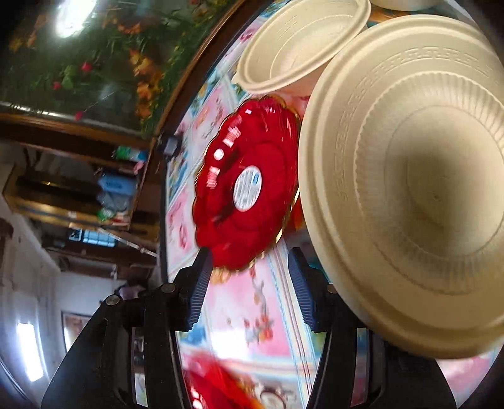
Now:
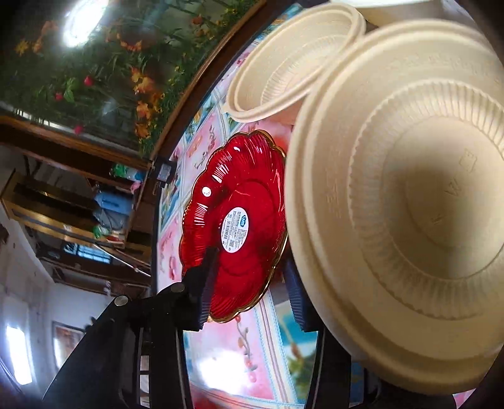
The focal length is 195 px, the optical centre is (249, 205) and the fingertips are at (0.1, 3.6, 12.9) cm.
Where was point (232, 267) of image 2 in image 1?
[245, 224]
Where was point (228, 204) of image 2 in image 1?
[240, 166]
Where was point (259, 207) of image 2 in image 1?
[272, 164]
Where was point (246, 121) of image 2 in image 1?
[255, 92]
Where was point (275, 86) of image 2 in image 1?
[285, 60]
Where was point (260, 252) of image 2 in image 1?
[273, 205]
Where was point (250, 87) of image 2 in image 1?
[259, 60]
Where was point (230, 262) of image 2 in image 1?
[243, 219]
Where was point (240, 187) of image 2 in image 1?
[251, 149]
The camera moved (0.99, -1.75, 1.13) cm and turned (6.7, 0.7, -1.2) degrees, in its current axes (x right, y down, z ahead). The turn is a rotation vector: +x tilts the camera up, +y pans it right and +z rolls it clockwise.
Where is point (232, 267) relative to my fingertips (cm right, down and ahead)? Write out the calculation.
Match in image 1: (245, 224)
Lens distortion: too large to triangulate
Estimated depth ≈ 15.9 cm
Right of the camera ≈ -1.5 cm
Down from the camera ≈ 5.3 cm
Offset = (right, down, depth) - fingertips = (-1.5, 5.3, 15.9) - (0.1, 3.6, 12.9) = (-1.6, 1.7, 3.0) cm
Between the fingers? no
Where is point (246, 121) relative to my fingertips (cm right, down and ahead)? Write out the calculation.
Match in image 1: (255, 92)
Lens distortion: too large to triangulate
Estimated depth ≈ 13.5 cm
Right of the camera ≈ -0.2 cm
Down from the camera ≈ -6.3 cm
Offset = (right, down, depth) - fingertips = (-0.2, -6.3, 13.5) - (0.1, 3.6, 12.9) = (-0.3, -9.9, 0.6) cm
Between the fingers? no
